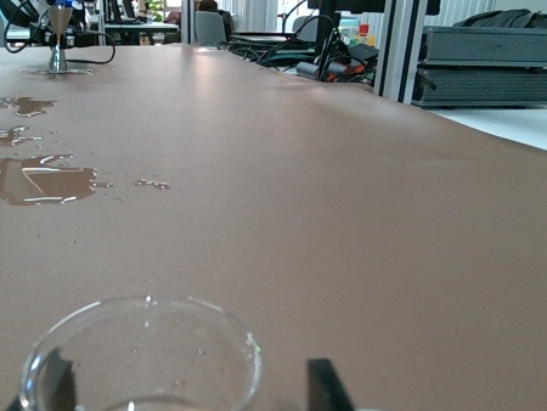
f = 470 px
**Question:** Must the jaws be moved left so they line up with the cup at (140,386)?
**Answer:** Yes.

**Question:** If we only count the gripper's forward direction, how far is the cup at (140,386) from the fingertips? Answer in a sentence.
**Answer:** The fingertips would draw even with the cup at (140,386) after a forward move of 0.8 centimeters.

